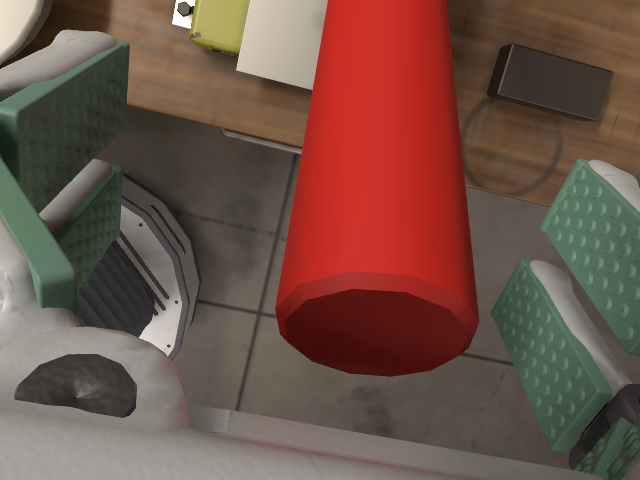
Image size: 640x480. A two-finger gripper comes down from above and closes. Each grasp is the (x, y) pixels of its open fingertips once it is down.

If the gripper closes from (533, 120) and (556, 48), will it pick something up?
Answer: Yes

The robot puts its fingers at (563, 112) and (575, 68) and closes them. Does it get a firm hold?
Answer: No

